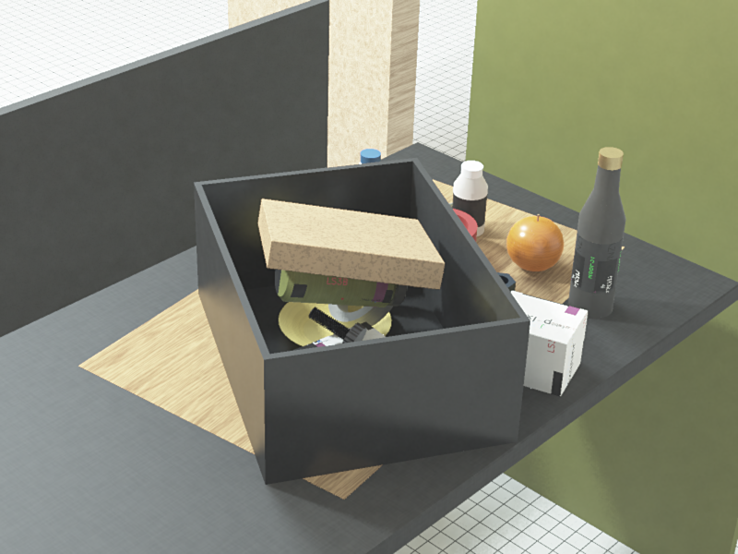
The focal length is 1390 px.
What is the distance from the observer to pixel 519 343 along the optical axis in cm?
153.8

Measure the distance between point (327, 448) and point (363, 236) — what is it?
0.856ft

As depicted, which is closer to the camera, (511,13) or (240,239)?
(240,239)

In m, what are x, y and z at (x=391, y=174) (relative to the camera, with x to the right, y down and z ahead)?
(0.030, -0.135, 1.841)

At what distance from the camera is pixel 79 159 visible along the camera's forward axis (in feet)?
6.677

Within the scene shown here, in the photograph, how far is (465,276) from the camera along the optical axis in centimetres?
169.3

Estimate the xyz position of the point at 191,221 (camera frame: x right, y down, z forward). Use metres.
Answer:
(-0.289, -0.091, 2.262)

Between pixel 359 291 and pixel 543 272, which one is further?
pixel 543 272

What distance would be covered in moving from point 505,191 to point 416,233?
46.5cm

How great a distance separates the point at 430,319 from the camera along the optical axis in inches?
71.70

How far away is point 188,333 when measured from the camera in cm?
178.3

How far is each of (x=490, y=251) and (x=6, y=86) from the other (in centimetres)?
248.2

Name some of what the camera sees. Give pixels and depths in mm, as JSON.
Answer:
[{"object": "bottle", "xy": [471, 193], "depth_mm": 1972}, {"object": "box", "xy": [348, 245], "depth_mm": 1593}]

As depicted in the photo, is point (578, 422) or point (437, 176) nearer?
point (437, 176)

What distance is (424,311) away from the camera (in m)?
1.837

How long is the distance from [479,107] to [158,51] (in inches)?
86.11

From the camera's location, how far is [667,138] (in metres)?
2.100

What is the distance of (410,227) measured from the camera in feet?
5.647
